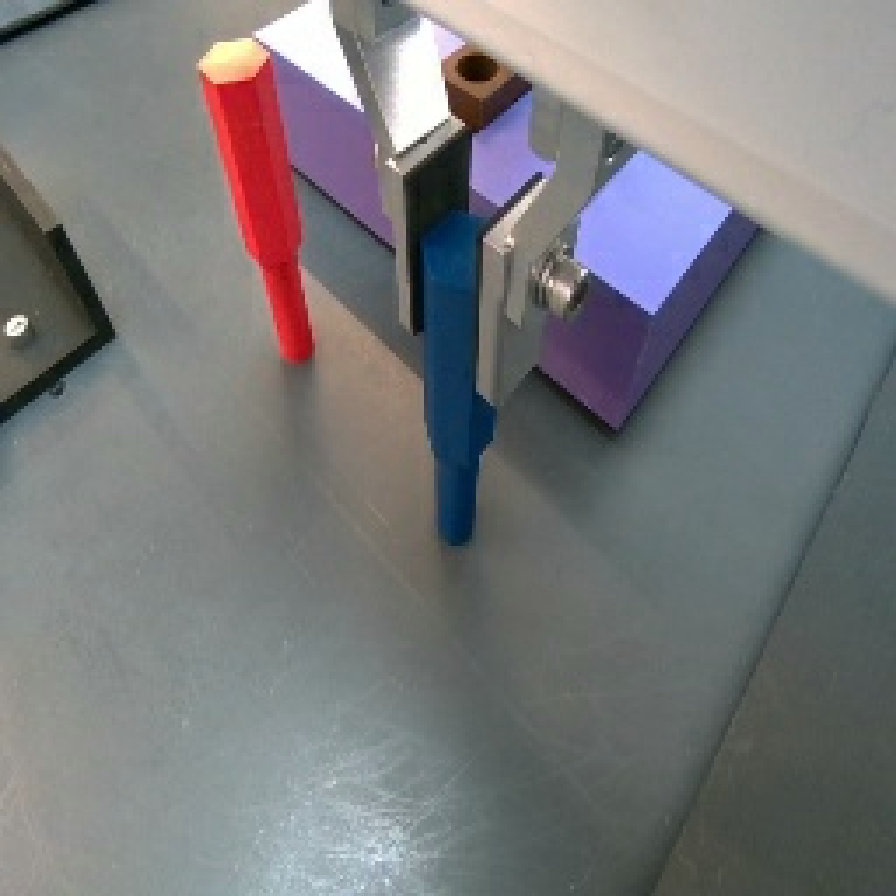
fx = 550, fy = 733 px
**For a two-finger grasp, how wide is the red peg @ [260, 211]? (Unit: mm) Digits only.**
22

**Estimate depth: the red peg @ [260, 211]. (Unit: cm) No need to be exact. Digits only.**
19

